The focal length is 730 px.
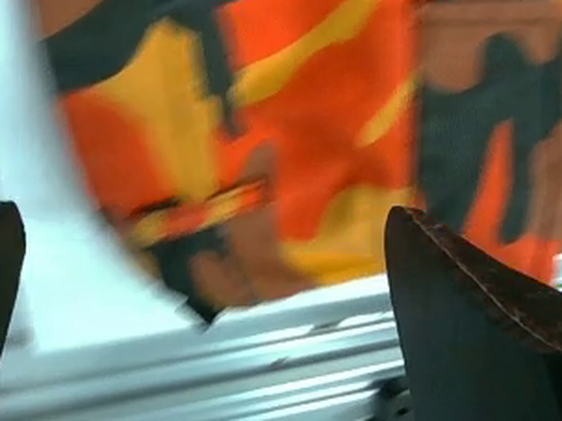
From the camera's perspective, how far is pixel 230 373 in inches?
13.64

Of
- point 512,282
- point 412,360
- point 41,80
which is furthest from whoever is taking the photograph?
point 41,80

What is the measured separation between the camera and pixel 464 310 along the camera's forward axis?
0.336 ft

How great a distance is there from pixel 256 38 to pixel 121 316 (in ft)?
0.451

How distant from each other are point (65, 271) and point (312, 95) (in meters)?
0.121

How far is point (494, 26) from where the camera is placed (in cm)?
23.5

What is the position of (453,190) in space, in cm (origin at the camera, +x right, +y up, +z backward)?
(5.7, 0.7, -24.9)

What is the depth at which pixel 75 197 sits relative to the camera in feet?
0.864

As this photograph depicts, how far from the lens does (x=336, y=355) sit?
1.172ft

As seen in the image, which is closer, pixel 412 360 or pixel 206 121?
pixel 412 360

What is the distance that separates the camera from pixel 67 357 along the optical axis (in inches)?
12.43

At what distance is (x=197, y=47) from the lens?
0.225 meters

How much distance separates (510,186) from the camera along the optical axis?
25.2 cm

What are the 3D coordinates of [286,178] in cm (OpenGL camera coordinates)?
(0.2, 1.1, -25.4)

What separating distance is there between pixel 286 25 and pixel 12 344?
0.581ft

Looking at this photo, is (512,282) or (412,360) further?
(412,360)

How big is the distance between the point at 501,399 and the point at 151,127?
0.170m

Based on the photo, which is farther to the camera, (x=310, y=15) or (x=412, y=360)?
(x=310, y=15)

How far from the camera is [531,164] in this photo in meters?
0.253

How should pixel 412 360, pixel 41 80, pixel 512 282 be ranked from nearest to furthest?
pixel 512 282 < pixel 412 360 < pixel 41 80

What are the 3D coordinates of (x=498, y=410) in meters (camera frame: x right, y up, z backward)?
(0.026, -0.024, -0.091)

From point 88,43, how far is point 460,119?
122 mm

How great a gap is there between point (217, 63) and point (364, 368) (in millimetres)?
194
